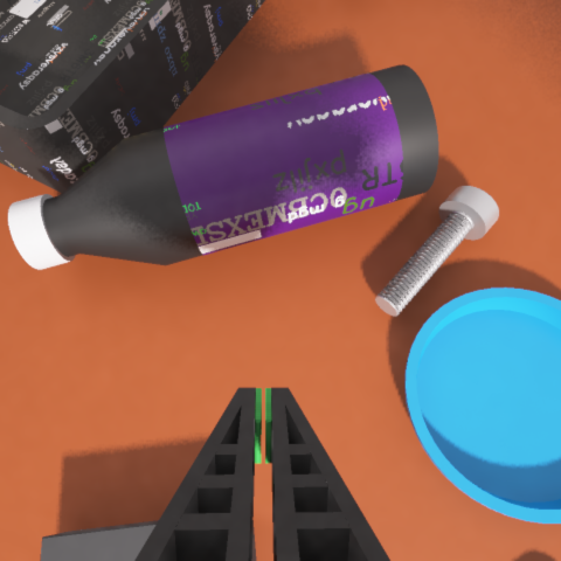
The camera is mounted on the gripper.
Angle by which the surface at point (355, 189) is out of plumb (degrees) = 16
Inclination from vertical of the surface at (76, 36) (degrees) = 90
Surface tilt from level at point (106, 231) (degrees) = 59
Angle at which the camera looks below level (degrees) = 66
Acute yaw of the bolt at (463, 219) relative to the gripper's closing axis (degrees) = 47
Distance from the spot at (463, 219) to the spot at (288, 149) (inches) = 3
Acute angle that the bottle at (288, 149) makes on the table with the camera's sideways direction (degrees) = 16
